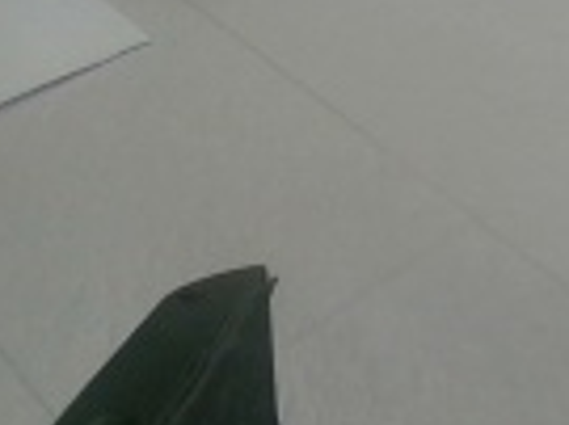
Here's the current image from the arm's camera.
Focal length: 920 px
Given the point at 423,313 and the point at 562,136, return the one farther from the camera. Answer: The point at 562,136
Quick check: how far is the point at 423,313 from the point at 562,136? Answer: 65 mm
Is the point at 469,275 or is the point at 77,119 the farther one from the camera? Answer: The point at 77,119
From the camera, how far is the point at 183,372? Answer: 79 mm
